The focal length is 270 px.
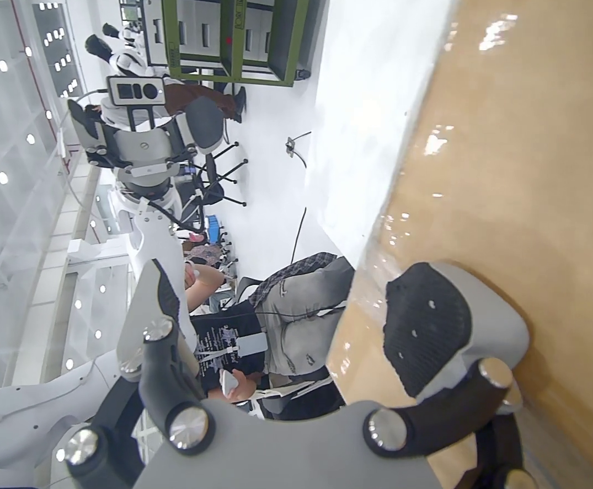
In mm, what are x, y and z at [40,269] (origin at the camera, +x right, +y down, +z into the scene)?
(-4435, 428, 4388)

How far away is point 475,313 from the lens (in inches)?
2.58

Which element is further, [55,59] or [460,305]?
[55,59]

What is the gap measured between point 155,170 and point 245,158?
2.717 m

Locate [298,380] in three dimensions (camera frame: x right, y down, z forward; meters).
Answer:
(0.006, 0.642, 1.221)

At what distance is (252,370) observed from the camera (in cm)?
99.0

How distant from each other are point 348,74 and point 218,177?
2.935m

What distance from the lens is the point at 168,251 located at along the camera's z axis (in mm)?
426

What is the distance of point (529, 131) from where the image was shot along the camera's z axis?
5.5 cm

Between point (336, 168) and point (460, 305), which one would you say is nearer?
point (460, 305)

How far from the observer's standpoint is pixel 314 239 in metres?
1.889

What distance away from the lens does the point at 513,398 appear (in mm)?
65

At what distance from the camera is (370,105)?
0.335 meters

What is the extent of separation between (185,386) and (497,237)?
9.3 cm

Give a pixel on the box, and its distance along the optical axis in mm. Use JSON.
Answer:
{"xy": [536, 187], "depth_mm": 55}

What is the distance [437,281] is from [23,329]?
5.708 meters

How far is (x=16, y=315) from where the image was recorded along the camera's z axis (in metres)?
3.694

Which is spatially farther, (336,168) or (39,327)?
(39,327)
